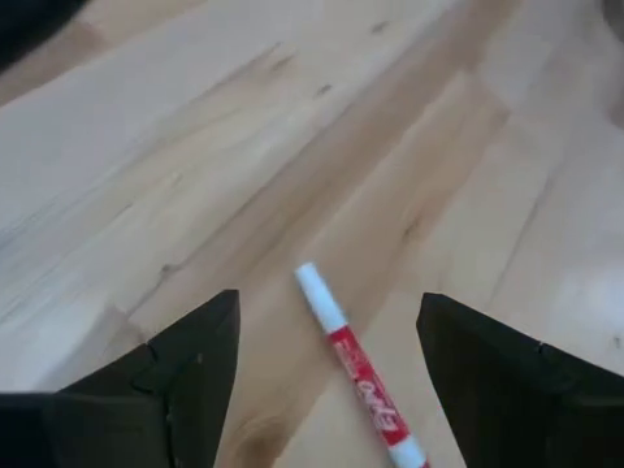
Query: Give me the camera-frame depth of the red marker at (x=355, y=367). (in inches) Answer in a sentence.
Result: Seen from the camera, the red marker at (x=355, y=367) lies at a depth of 6.9 inches.
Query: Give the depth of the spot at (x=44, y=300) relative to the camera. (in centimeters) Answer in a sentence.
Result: From the viewpoint of this photo, the spot at (x=44, y=300) is 14.4 centimeters away.
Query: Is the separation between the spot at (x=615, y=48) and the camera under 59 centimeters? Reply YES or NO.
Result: YES
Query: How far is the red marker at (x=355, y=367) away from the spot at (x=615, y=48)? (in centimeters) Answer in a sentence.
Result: From the red marker at (x=355, y=367) to the spot at (x=615, y=48) it is 39.6 centimeters.
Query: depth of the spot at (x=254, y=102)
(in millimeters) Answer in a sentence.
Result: The range from the camera to the spot at (x=254, y=102) is 213 millimeters.
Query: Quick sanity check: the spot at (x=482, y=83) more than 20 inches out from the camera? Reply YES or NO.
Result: NO
